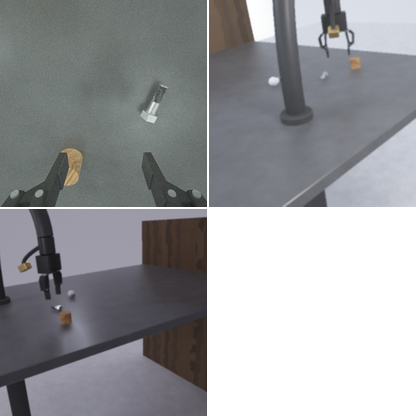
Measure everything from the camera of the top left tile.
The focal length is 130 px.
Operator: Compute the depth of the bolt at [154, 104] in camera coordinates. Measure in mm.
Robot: I'd estimate 160 millimeters.
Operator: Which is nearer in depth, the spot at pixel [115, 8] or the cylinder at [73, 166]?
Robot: Looks like the spot at pixel [115, 8].
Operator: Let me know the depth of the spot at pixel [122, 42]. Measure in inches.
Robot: Approximately 5.8 inches.
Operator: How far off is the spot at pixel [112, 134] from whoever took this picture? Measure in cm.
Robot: Depth: 19.6 centimeters.
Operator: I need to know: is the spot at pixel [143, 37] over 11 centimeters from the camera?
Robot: Yes
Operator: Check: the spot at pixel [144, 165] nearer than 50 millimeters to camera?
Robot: No
